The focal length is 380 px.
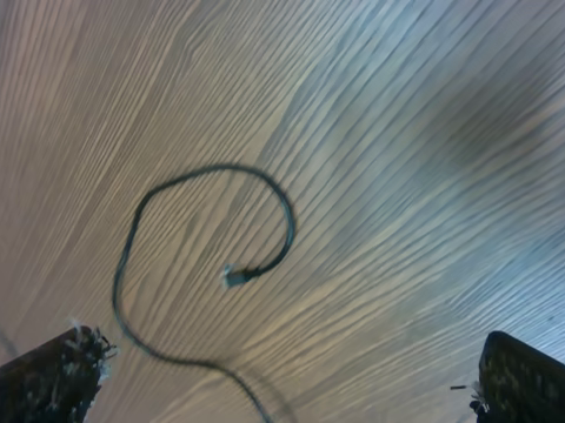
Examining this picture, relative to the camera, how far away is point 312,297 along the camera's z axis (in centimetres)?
33.4

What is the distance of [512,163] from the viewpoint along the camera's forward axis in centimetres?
24.3

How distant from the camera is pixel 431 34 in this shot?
23.8cm

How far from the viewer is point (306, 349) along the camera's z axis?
0.35 meters

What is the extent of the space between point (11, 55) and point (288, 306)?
1.178 feet

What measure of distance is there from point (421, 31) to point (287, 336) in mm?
274

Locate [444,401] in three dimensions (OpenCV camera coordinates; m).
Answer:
(0.138, 0.162, 0.318)

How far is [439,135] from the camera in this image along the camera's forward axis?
0.26m

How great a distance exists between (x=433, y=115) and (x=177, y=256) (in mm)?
263

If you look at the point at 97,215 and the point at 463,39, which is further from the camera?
the point at 97,215

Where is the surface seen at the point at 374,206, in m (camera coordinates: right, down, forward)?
(0.070, -0.004, 0.287)

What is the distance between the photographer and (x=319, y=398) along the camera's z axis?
0.37 m

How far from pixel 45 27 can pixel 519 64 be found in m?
0.39

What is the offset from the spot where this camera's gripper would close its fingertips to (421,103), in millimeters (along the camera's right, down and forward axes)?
(91, -107, 158)

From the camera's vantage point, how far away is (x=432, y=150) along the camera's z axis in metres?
0.26

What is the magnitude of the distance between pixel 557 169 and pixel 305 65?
18.1 centimetres

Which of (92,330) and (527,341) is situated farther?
(92,330)

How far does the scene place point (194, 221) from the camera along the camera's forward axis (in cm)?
35.5

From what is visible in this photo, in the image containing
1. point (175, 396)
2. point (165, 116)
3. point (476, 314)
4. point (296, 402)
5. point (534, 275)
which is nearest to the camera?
point (534, 275)

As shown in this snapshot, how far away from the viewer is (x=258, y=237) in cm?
33.5

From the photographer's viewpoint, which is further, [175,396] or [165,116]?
[175,396]

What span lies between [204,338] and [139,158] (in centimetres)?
19.3

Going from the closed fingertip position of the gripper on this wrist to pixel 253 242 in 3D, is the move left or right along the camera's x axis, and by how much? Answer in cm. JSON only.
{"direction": "left", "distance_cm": 2.8}

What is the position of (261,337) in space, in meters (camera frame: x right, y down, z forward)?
(-0.019, 0.122, 0.369)

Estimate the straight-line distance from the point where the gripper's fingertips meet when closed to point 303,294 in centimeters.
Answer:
24.5

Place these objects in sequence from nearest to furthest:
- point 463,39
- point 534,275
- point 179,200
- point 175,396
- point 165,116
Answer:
point 463,39
point 534,275
point 165,116
point 179,200
point 175,396

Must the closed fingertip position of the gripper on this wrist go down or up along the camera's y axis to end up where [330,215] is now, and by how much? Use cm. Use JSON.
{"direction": "up", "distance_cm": 3.1}
